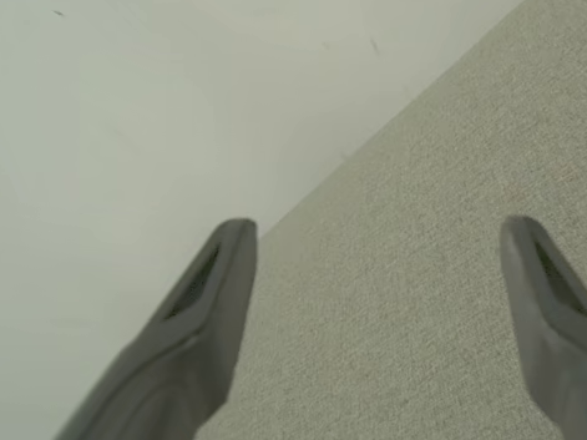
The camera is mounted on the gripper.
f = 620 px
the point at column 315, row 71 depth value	602 millimeters
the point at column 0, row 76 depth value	651 millimeters
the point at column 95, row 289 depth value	833 millimeters
